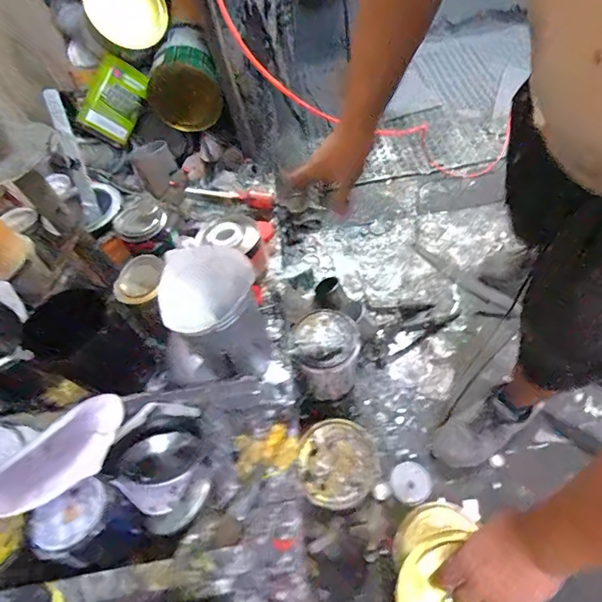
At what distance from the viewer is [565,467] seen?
979 millimetres

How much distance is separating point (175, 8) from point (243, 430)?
37.90 inches

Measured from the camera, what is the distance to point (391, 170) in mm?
1590

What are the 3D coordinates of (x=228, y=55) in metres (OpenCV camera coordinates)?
(-0.157, -0.541, 0.926)

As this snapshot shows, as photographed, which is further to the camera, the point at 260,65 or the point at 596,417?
the point at 596,417

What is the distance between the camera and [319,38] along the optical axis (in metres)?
1.58

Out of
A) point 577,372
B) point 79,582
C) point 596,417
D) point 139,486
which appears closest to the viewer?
point 79,582

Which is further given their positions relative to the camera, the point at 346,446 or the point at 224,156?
the point at 224,156

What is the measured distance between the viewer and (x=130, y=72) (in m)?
1.01

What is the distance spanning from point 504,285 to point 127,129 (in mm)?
1103

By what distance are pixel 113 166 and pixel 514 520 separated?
106.8 centimetres

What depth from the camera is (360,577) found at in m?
0.93

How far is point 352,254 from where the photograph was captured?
141.6 centimetres

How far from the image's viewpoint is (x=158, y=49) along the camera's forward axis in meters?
0.97

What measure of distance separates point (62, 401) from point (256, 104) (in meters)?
0.80

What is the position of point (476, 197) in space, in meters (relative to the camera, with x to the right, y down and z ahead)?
(0.637, -0.374, 1.471)

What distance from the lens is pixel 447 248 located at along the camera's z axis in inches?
54.14

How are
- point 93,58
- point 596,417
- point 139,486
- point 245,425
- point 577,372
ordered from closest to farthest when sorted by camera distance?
point 139,486, point 245,425, point 577,372, point 596,417, point 93,58

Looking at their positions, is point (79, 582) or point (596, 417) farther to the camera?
point (596, 417)

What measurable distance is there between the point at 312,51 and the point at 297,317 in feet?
3.57

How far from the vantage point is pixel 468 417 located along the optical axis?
1.00 m

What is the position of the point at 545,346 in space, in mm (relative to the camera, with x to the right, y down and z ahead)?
(513, 95, 858)

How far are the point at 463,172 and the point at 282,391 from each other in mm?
1302
